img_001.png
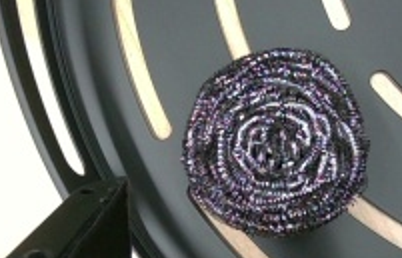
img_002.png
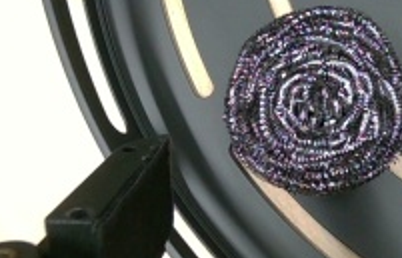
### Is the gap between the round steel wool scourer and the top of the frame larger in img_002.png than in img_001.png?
no

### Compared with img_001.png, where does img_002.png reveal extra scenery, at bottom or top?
bottom

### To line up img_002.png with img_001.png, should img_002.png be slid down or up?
down

